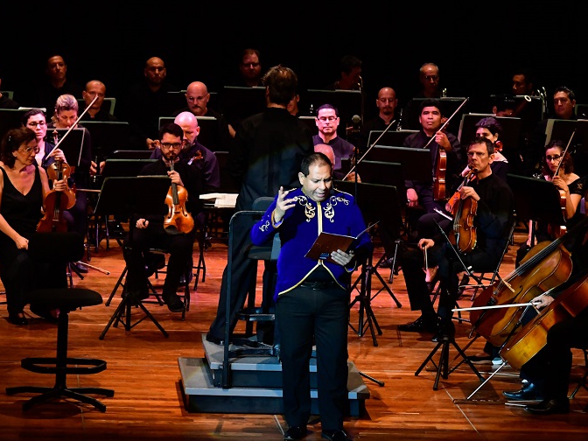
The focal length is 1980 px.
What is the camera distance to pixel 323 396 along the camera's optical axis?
9.44 m

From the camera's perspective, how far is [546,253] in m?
10.8

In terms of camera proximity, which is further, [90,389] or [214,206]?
[214,206]

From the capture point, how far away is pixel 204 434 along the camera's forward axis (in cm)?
964

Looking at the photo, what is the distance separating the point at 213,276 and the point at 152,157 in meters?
1.54

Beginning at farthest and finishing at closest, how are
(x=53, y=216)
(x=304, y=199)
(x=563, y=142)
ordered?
(x=563, y=142) → (x=53, y=216) → (x=304, y=199)

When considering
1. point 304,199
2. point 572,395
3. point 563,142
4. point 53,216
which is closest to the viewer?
point 304,199

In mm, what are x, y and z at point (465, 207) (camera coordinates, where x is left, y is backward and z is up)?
(-1129, -13016, 83)

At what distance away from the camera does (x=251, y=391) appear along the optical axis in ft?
33.6

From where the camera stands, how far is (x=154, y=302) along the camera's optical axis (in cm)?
1425

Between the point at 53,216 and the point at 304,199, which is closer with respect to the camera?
the point at 304,199

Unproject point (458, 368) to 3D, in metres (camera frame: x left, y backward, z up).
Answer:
(-1.00, -12.08, -0.90)

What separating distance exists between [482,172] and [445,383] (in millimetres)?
2255

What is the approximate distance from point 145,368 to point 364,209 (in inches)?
69.6

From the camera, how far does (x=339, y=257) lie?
29.9ft

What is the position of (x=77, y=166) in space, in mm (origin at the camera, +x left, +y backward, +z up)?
(1746, -16017, 434)

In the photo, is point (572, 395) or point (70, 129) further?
point (70, 129)

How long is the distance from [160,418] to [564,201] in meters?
5.11

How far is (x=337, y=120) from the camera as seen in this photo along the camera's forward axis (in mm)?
16909

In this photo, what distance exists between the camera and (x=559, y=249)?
1074cm

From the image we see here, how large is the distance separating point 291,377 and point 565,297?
1.76m

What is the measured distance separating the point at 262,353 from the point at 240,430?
36.7 inches

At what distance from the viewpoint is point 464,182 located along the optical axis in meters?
13.8
